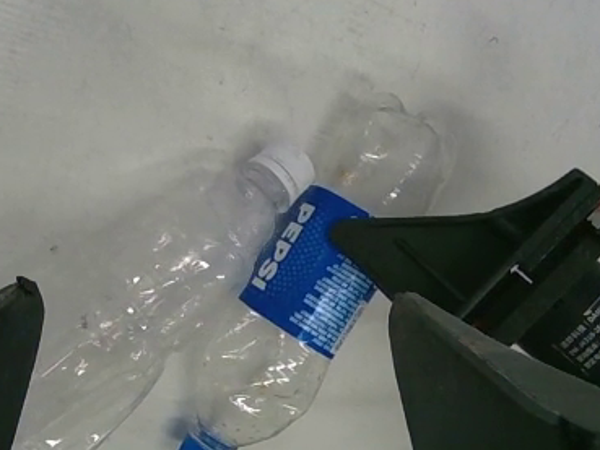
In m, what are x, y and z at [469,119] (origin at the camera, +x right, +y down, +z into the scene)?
(0.115, -0.072, 0.453)

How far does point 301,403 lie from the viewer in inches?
13.70

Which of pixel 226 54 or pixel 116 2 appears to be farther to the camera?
pixel 226 54

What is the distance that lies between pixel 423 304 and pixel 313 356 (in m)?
0.207

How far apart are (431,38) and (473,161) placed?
0.329 feet

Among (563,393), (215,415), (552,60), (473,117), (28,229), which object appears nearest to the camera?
(563,393)

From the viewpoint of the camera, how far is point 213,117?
1.079 feet

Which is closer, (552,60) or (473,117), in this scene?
(473,117)

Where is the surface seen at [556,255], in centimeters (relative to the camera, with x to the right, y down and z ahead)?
(11.1, 1.3, 28.9)

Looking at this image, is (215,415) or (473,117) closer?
(215,415)

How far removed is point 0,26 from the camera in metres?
0.255

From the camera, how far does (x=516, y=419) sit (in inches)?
3.43

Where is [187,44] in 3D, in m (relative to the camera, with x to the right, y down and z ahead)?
(-0.055, -0.088, 0.310)

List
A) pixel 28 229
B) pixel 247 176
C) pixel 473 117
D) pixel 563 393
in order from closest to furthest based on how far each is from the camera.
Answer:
pixel 563 393 < pixel 28 229 < pixel 247 176 < pixel 473 117

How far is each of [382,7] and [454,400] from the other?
0.313m

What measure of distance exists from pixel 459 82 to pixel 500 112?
0.172 feet

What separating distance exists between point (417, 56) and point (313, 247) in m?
0.154

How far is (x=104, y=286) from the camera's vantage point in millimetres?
311

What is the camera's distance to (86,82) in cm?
28.3

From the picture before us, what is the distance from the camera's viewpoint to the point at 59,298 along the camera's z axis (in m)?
0.299

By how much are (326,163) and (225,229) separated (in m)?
0.077

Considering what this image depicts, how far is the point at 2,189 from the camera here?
271 millimetres

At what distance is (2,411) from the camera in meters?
0.121
